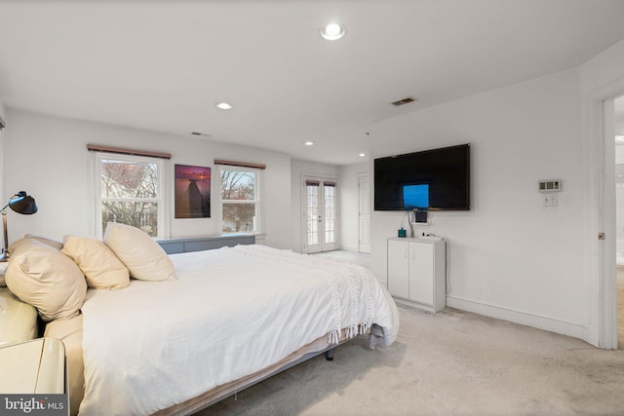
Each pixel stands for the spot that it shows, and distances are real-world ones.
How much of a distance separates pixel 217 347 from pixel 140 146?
3826 mm

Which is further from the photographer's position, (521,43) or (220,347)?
(521,43)

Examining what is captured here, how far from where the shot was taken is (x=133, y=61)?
2.32m

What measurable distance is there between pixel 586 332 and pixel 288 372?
8.46 feet

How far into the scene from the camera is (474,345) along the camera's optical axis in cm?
246

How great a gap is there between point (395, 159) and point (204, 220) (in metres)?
3.24

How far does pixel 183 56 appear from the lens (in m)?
2.28

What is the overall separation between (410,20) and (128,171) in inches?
163

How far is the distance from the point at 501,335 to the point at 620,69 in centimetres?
233

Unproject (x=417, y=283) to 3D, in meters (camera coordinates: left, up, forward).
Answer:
(-1.25, -0.90, 3.40)

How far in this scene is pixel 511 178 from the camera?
116 inches

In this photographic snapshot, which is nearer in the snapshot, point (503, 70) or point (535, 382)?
point (535, 382)

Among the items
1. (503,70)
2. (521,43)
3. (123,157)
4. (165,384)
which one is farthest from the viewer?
(123,157)

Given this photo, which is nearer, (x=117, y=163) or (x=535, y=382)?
(x=535, y=382)

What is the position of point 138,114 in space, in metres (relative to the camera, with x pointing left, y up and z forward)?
(2.17, 1.17, 3.60)

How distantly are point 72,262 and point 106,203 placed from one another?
2.96 meters

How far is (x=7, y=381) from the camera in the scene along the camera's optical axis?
61 cm

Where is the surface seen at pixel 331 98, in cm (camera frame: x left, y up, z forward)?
(-22, 121, 319)

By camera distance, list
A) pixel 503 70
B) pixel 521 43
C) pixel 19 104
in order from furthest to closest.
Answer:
pixel 19 104
pixel 503 70
pixel 521 43

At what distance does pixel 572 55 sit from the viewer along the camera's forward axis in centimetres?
234

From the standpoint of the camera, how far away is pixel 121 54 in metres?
2.20

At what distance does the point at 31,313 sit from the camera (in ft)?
4.22

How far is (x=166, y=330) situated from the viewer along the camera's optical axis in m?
1.33
